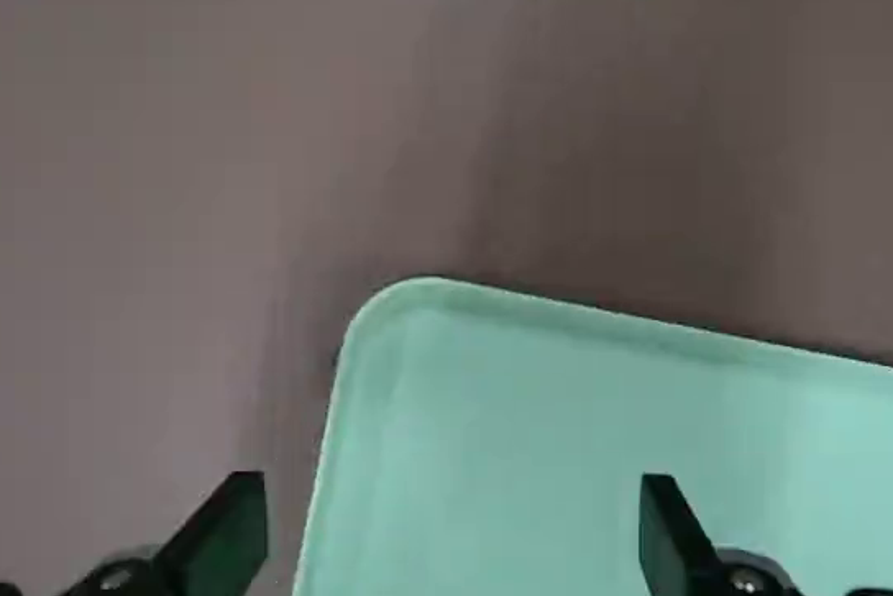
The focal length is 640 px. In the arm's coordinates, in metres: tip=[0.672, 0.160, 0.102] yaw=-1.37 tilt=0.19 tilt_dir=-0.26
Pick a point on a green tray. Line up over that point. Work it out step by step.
Green tray: pixel (499, 419)
Spot straight below the gripper: (453, 416)
Offset right in the picture ≈ 0.019 m
Offset up in the picture ≈ -0.002 m
Picture right, in the arm's axes = (cos(yaw), sin(yaw)) = (cos(-1.37), sin(-1.37)) = (0.199, -0.980)
Picture up, in the arm's axes = (-sin(yaw), cos(yaw)) = (0.980, 0.199)
Move = offset right × picture right + offset up × picture up = 0.019 × (0.199, -0.980) + (-0.002) × (0.980, 0.199) = (0.002, -0.019) m
Goal = tip + move = (0.672, 0.160) + (0.002, -0.019) = (0.674, 0.141) m
Length of the move = √(0.002² + (-0.019)²) = 0.019 m
Lined up before moving (within 0.02 m)? 0.019 < 0.02, so yes
